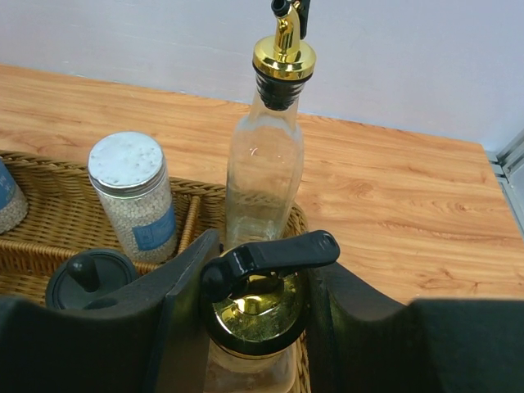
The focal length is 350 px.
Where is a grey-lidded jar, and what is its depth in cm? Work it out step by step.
Location: (127, 167)
Edge pixels: (101, 204), (170, 192)
Size in the image = √((170 - 101)² + (204 - 192)²) = 70 px
Real size ≈ 5.4 cm
Depth = focal length × real size / size in the image = 350 × 5.4 / 70 = 27.0 cm
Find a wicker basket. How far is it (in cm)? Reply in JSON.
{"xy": [16, 257], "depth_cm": 32.6}
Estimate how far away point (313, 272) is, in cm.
10.3
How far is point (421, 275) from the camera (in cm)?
44.2
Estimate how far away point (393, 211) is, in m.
0.49
